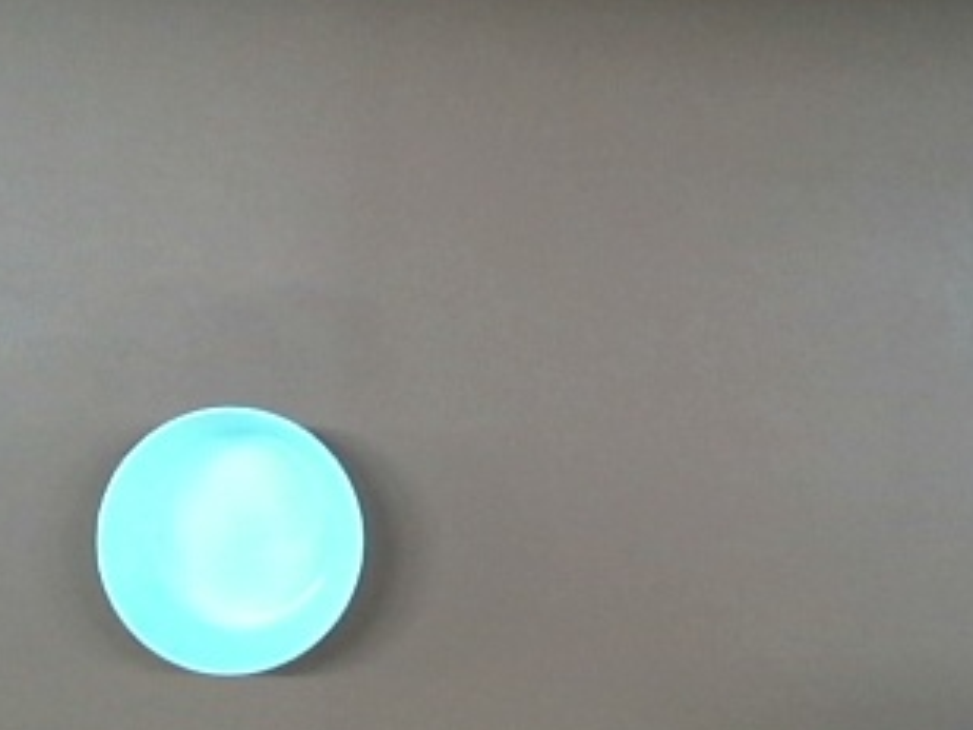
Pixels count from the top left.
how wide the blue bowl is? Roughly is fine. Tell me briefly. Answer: Close to 0.12 m.
